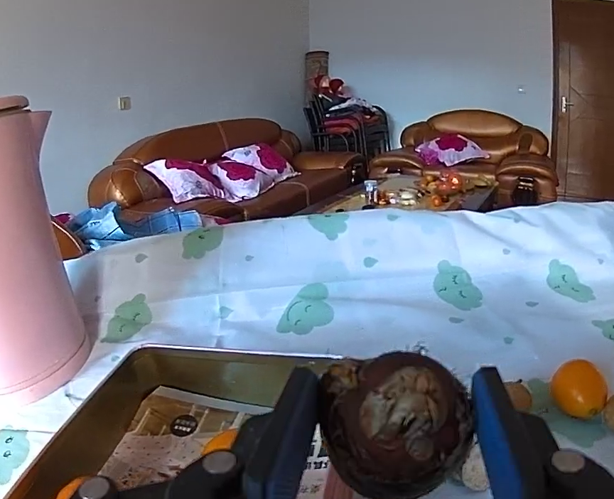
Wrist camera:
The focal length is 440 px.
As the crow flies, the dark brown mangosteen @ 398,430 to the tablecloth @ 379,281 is 31.5 centimeters.
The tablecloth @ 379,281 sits 40.7 centimeters from the camera.
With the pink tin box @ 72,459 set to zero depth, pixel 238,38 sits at 334.0 centimeters.
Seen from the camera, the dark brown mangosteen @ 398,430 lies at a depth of 9.6 centimeters.
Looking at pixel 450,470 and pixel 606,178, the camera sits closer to pixel 450,470.
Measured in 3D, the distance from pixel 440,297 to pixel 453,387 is 29.8 centimeters.
